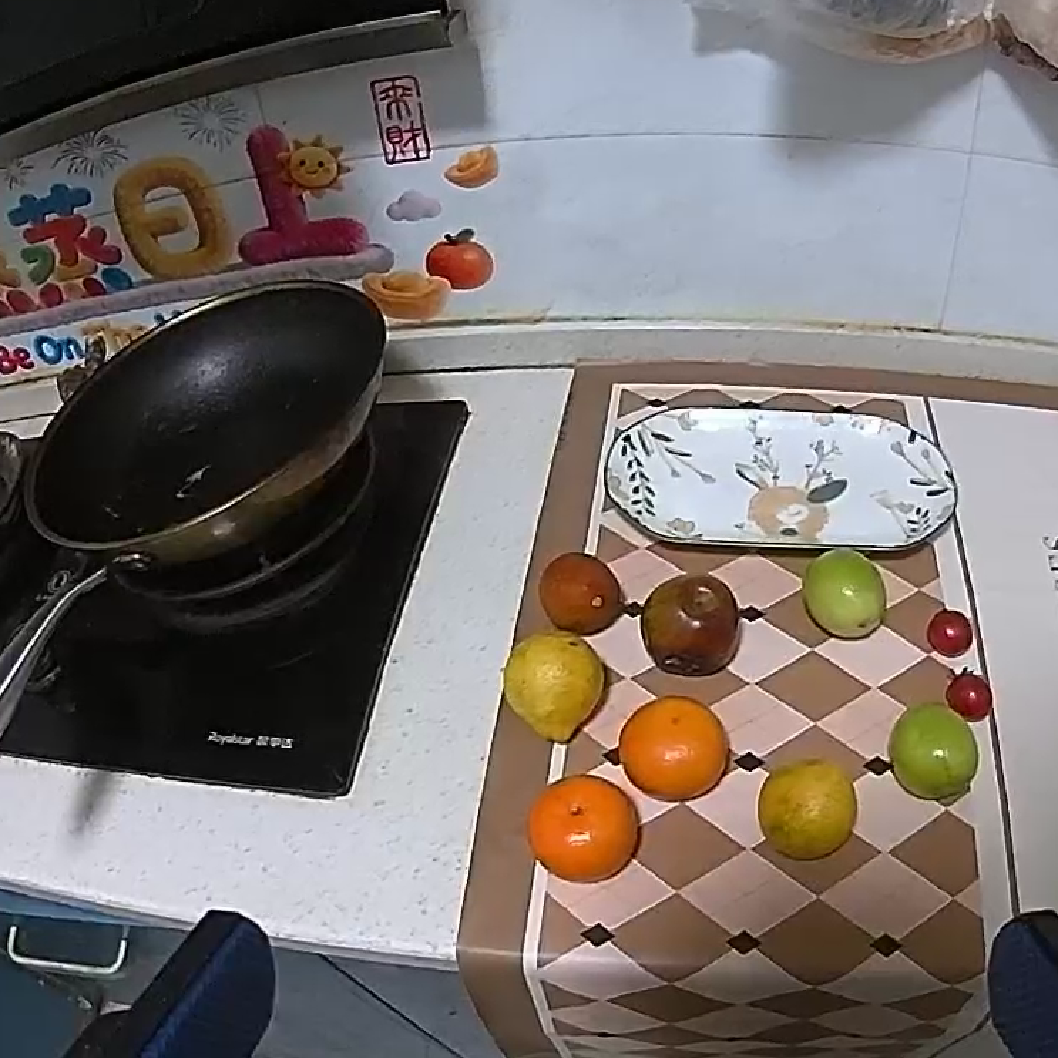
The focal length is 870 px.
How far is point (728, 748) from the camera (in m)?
0.529
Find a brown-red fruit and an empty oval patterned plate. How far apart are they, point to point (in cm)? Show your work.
Brown-red fruit: pixel (580, 593), depth ≈ 58.4 cm
Empty oval patterned plate: pixel (779, 479), depth ≈ 68.7 cm
Offset in the image plane ≈ 18.5 cm
Depth offset = 68.7 − 58.4 = 10.3 cm
Straight-line distance = √(offset in the image plane² + depth offset²) = √(18.5² + 10.3²) = 21.2 cm
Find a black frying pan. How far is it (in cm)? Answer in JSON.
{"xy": [210, 443], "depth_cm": 67.8}
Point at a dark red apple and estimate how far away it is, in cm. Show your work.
Pixel: (689, 624)
Opposite edges: (667, 581), (717, 672)
Apparent size = √((717 − 667)² + (672 − 581)²) = 104 px
Real size ≈ 6.8 cm
Distance = focal length × real size / apparent size = 870 × 6.8 / 104 = 56.9 cm
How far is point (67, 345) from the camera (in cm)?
80.6
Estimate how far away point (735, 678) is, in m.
0.585
